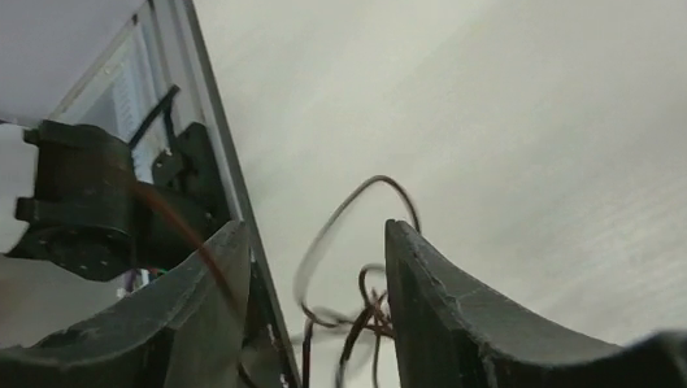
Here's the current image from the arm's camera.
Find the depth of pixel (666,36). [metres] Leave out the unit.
0.267

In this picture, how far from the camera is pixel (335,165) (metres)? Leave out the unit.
0.377

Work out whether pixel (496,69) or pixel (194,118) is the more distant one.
pixel (194,118)

